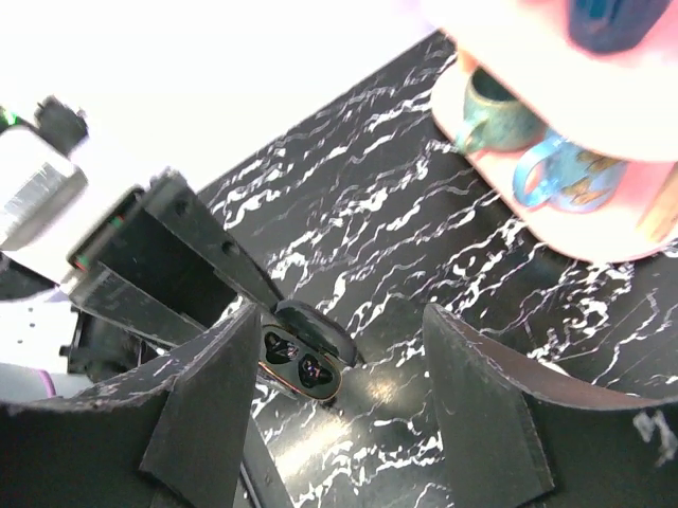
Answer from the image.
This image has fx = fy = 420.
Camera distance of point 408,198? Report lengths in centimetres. approx. 58.2 cm
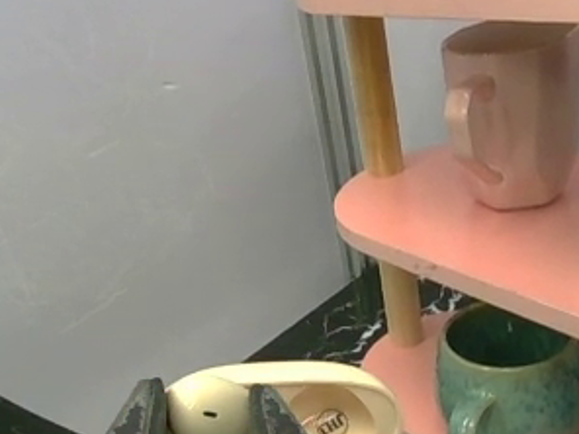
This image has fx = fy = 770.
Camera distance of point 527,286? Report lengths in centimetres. approx. 44.8 cm
